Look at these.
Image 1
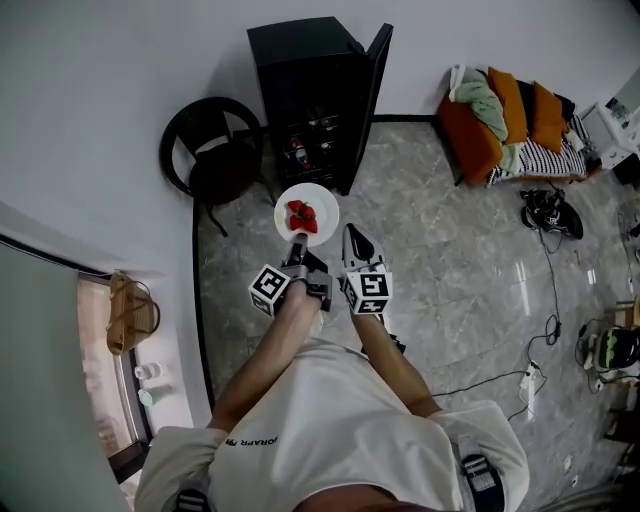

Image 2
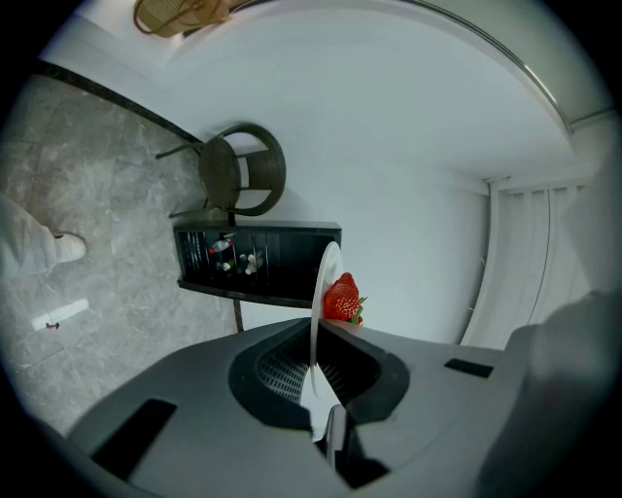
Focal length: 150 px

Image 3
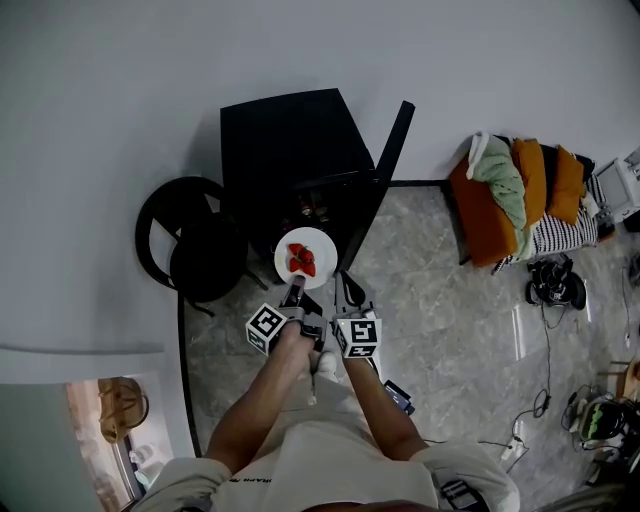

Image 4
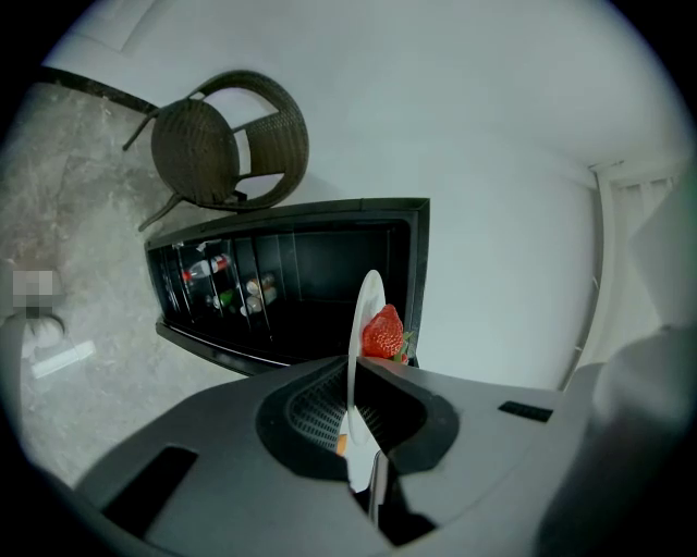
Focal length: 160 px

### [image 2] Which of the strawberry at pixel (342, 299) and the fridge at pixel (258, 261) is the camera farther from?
fridge

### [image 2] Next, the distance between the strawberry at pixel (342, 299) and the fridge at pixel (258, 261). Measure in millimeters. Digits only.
949

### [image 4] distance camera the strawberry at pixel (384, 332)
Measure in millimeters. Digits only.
120

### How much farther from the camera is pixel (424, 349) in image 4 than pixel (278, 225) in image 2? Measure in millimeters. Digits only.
172

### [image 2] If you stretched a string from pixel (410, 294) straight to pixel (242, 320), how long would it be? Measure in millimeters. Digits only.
1775

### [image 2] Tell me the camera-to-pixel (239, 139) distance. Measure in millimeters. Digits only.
785

